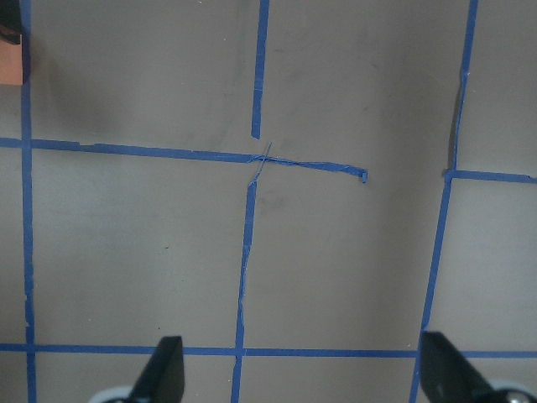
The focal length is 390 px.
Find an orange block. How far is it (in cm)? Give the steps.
Location: (10, 52)
Edge pixels: (11, 44), (11, 84)
Span in pixels = 84 - 44 = 40 px
Actual span: about 4.0 cm
Distance from the camera = focal length * actual span / span in pixels = 390 * 4.0 / 40 = 39.0 cm
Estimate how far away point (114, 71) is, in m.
0.411
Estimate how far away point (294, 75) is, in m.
0.430
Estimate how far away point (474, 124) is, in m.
0.461
